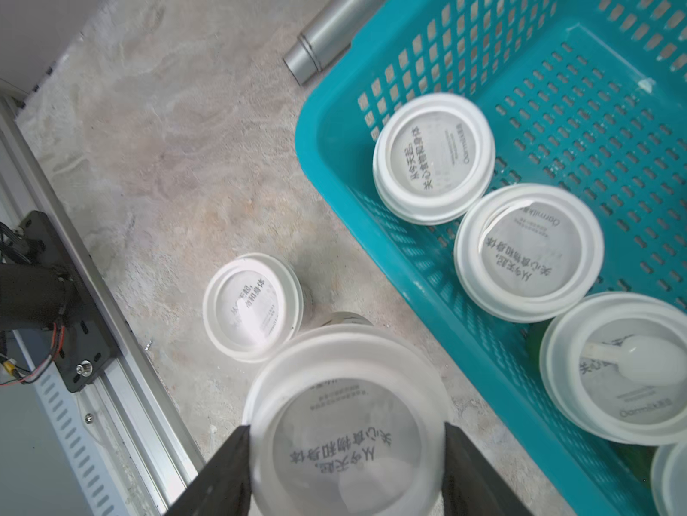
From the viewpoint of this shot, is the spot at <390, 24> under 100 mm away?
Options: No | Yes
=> No
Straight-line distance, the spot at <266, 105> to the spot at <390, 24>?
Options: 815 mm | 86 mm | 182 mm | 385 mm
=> 182 mm
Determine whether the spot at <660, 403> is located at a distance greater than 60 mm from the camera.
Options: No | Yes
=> Yes
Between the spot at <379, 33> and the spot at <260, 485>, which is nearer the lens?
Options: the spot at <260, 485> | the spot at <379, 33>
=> the spot at <260, 485>
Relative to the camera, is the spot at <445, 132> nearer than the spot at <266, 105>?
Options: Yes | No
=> Yes
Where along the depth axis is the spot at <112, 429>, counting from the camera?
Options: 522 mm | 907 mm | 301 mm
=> 301 mm
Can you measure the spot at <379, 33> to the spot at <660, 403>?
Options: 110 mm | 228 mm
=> 228 mm
